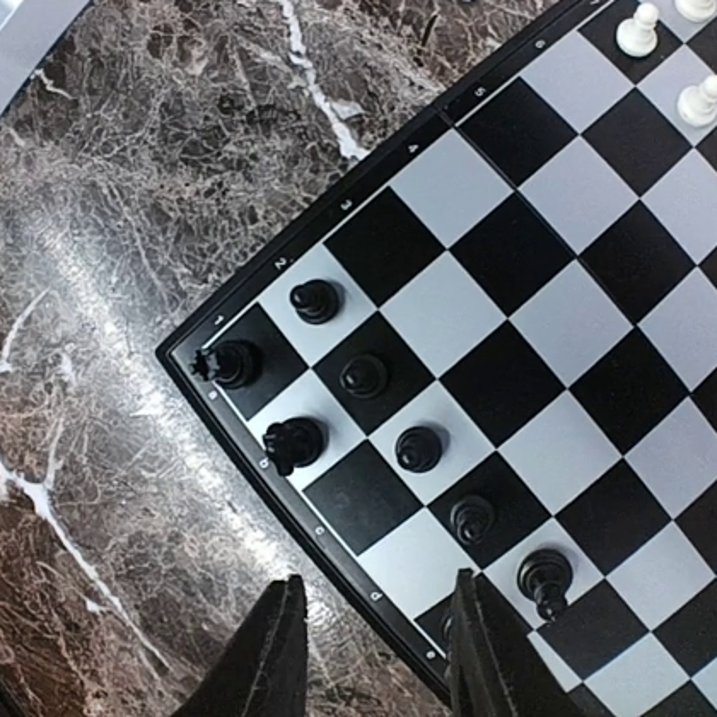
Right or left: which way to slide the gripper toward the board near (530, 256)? Right.
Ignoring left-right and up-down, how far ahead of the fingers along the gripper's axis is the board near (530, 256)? 4.8in.
